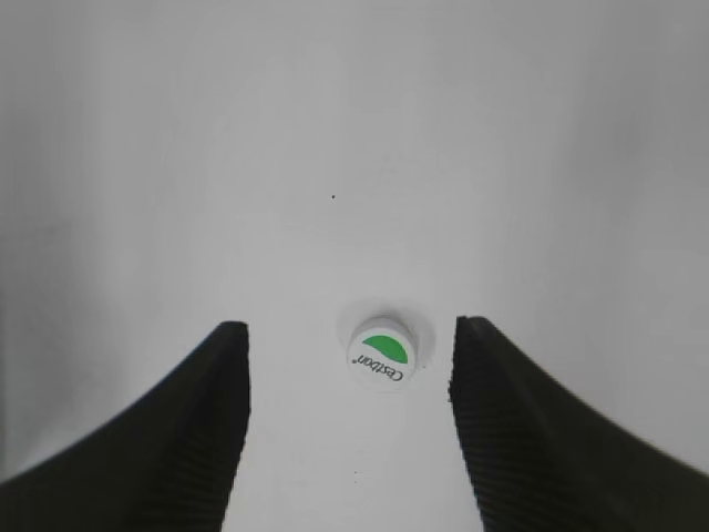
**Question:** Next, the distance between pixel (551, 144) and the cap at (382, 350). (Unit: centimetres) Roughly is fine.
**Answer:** About 11 cm.

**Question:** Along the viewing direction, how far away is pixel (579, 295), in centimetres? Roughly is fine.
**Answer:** About 24 cm.

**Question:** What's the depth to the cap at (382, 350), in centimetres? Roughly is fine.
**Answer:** About 24 cm.

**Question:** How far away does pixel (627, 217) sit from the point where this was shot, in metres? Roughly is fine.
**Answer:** About 0.23 m.

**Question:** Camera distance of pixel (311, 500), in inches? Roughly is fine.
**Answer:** About 11 in.

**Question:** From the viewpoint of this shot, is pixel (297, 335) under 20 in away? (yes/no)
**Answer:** Yes.

